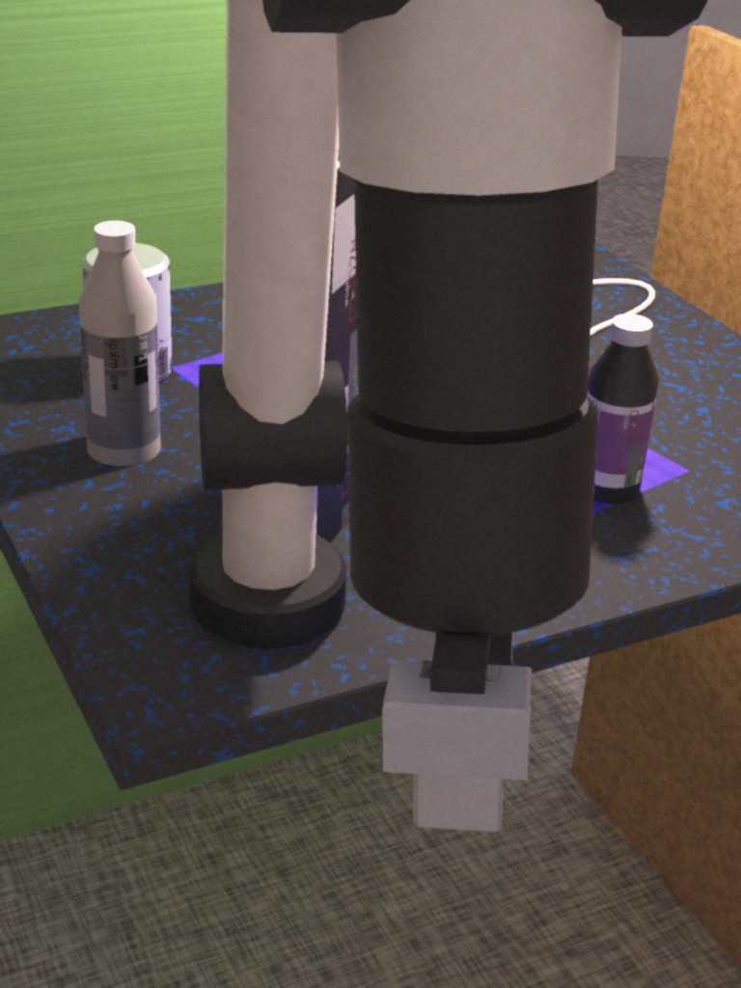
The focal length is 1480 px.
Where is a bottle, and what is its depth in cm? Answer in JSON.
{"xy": [120, 352], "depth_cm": 112.9}
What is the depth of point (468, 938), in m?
1.909
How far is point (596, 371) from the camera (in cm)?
112.9
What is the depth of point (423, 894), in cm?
196.9
